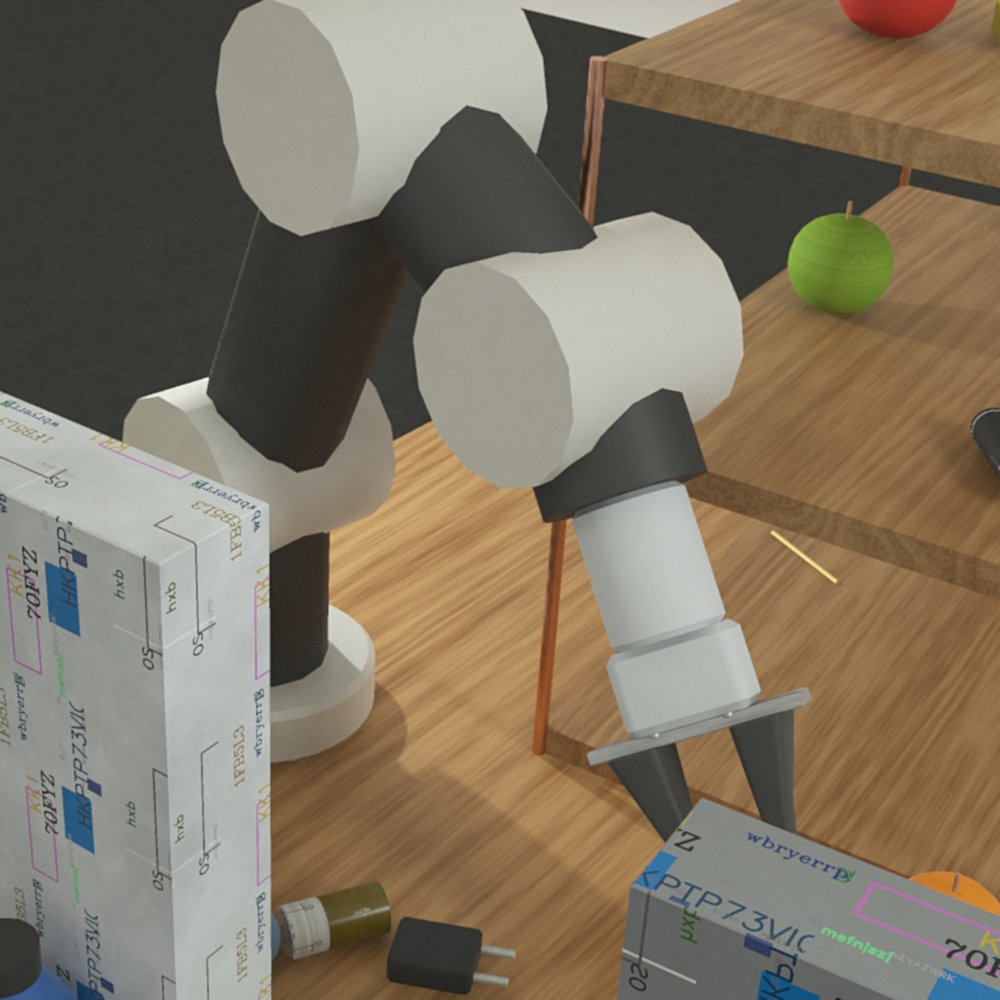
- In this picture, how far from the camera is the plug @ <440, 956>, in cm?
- 83.3 cm
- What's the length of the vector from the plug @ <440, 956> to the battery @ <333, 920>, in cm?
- 5.4 cm
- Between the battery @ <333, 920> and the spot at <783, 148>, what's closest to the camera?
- The battery @ <333, 920>
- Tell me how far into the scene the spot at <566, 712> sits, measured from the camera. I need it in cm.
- 100.8 cm
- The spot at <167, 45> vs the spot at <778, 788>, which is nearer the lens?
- The spot at <778, 788>
